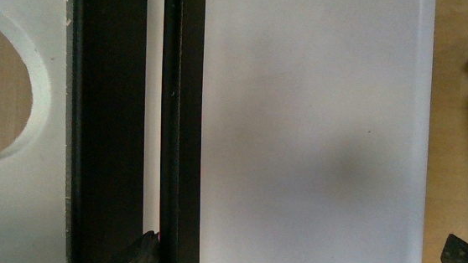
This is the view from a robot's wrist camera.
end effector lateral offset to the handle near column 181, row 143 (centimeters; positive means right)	-3.4
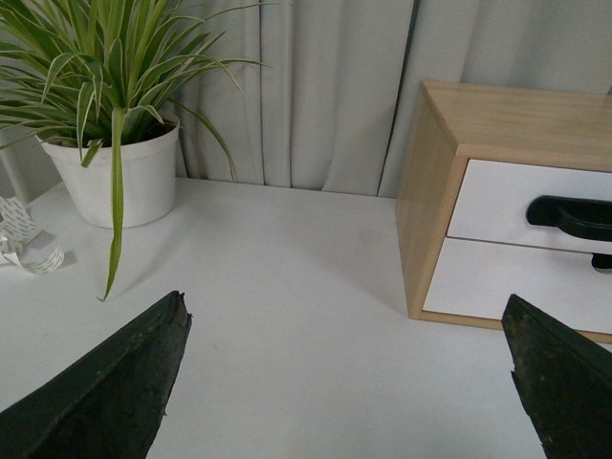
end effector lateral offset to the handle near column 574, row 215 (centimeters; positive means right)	21.8
